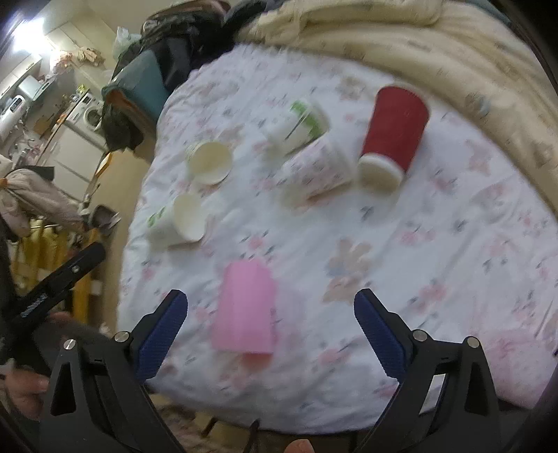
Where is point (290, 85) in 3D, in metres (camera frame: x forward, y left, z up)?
(0.386, -0.043, 0.317)

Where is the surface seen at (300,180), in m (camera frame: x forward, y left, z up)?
(0.240, -0.034, 0.059)

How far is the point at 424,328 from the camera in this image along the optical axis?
16.2 centimetres

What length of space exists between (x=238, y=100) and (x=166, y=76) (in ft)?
1.31

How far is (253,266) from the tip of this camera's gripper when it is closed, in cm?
10.4

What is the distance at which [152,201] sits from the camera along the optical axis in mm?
355

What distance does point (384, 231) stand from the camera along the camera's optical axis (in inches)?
8.88

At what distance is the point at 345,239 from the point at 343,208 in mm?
40

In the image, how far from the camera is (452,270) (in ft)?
0.56

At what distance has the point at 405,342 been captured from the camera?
6.2cm

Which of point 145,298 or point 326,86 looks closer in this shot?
point 145,298

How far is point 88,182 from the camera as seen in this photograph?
1.81 m

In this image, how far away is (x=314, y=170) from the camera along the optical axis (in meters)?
0.23

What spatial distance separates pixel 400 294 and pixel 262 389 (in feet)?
0.59

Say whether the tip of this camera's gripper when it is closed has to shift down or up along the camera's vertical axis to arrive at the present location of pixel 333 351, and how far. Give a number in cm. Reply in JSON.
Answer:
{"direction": "down", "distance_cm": 8.5}

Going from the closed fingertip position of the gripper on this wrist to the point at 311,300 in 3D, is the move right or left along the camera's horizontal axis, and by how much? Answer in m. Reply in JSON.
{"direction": "right", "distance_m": 0.044}

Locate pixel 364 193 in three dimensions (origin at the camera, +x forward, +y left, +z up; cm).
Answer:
(25.0, -11.8, 4.8)

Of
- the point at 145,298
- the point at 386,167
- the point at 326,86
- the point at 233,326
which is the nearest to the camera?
the point at 233,326

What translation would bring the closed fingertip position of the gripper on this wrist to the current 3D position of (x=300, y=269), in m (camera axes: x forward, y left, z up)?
(0.117, -0.034, -0.007)

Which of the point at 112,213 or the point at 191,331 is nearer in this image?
the point at 191,331

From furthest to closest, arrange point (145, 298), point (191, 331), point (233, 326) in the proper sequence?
point (145, 298) > point (191, 331) > point (233, 326)

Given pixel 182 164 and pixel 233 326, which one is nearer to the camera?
pixel 233 326

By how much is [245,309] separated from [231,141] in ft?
0.98

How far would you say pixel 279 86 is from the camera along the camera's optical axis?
0.40 m

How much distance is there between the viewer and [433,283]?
178 mm

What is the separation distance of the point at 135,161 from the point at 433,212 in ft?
6.46

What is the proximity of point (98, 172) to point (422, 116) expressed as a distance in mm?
2814
